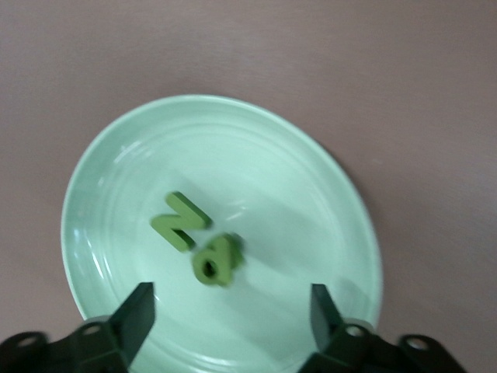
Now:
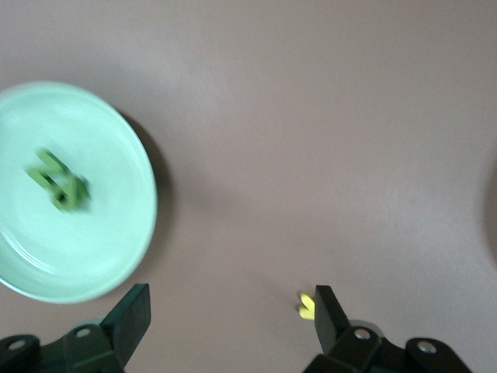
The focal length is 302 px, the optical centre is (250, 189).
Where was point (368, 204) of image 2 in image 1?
out of view
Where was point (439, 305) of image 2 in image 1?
out of view
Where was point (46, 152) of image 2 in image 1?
[177, 196]
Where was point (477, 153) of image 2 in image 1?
out of view
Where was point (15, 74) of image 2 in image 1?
[124, 79]
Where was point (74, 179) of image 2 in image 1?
[223, 236]
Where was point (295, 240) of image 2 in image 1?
out of view
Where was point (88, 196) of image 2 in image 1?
[244, 262]
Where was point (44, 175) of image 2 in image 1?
[179, 232]
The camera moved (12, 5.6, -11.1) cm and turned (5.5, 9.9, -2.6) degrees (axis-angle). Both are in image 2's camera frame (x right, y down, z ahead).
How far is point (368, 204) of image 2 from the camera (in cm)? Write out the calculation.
Same point in image 1: out of view, so can't triangulate
Depth ≈ 27.6 cm
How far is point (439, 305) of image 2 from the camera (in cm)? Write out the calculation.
Same point in image 1: out of view, so can't triangulate
Depth ≈ 27.7 cm
